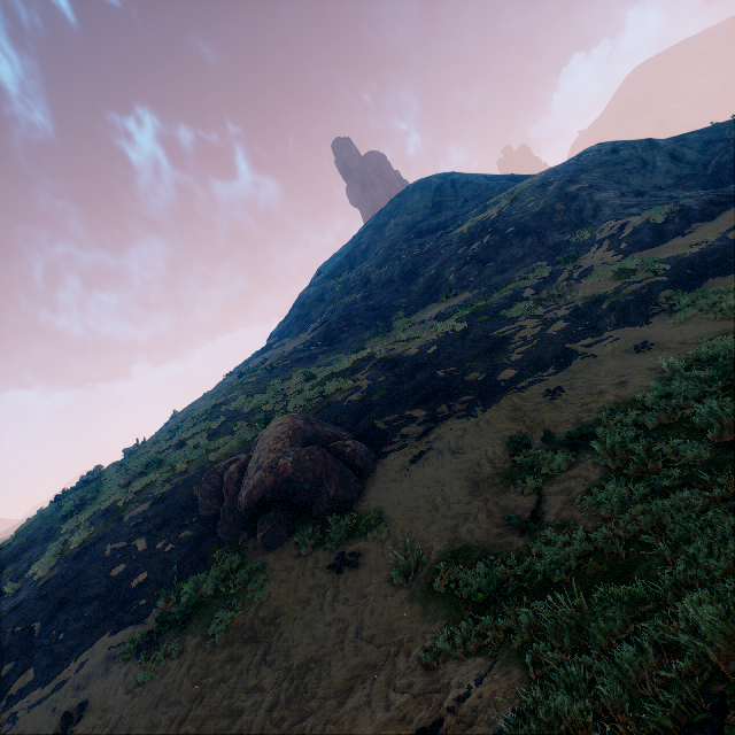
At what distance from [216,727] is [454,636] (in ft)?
12.5

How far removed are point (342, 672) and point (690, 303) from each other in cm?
1306

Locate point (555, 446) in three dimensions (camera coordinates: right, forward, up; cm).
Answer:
(383, 750, -160)

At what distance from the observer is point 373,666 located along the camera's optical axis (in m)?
4.54

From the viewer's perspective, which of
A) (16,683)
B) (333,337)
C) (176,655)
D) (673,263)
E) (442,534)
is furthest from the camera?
(333,337)

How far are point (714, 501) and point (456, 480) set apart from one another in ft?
15.9

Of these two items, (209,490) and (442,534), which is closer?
(442,534)

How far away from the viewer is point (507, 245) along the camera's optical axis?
2255 centimetres

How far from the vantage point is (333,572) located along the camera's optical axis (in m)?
7.36

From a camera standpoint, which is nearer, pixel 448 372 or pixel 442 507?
pixel 442 507

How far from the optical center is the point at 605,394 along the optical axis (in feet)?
28.0

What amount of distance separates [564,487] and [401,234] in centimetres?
3434

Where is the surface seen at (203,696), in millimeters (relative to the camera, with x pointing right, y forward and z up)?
(-2644, 5938, -5316)

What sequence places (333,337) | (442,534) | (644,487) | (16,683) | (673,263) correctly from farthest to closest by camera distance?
(333,337) → (673,263) → (16,683) → (442,534) → (644,487)

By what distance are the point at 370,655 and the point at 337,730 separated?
1020mm

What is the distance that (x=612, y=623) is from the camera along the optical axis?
274cm

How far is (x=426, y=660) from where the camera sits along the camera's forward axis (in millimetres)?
3932

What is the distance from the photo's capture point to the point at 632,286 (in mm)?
12984

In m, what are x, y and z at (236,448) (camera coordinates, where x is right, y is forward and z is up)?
(-5.26, 14.70, -3.24)

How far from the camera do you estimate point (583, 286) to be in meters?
15.0

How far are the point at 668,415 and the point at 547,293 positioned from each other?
35.3 ft

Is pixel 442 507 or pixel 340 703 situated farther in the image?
pixel 442 507

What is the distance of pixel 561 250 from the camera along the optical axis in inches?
765
